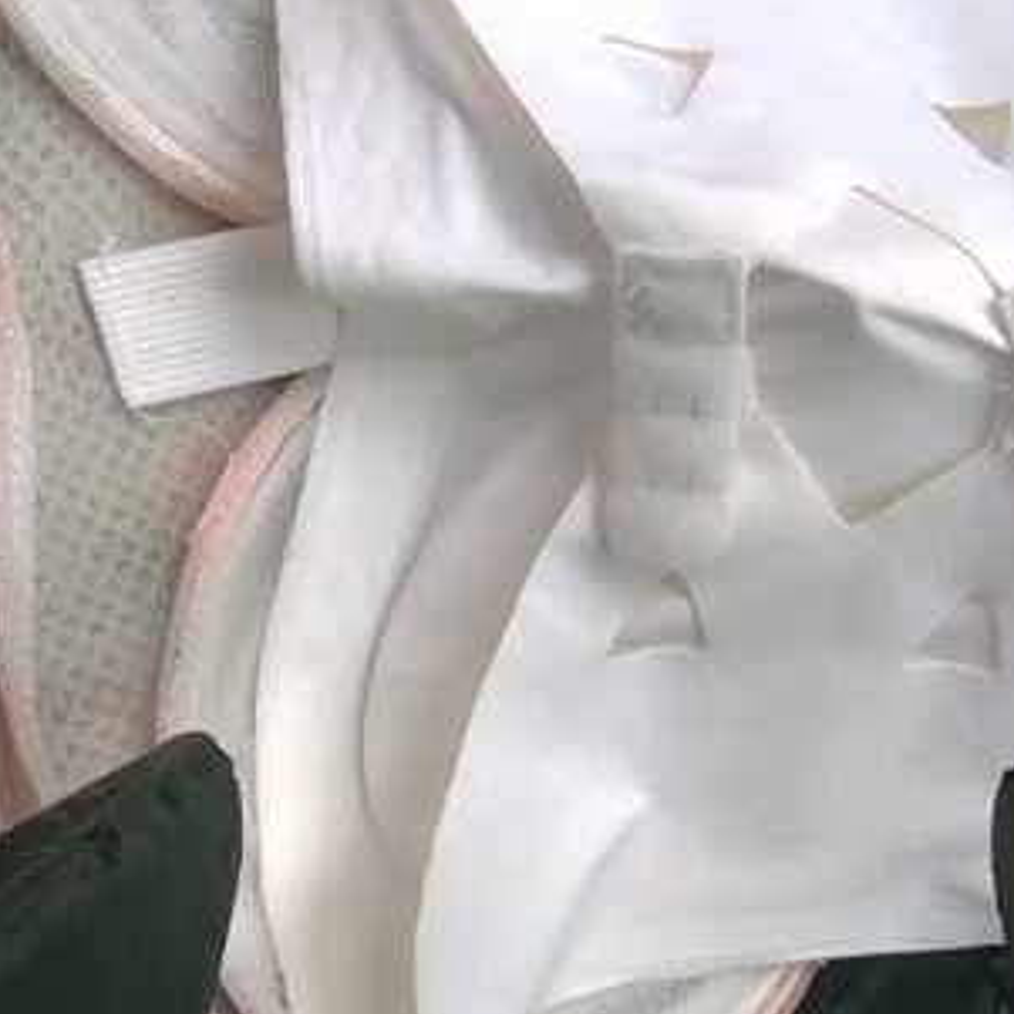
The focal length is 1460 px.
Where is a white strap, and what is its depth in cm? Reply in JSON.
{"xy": [210, 314], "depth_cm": 21.0}
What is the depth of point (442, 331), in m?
0.21
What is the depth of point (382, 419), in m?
0.22
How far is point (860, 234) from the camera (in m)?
0.20
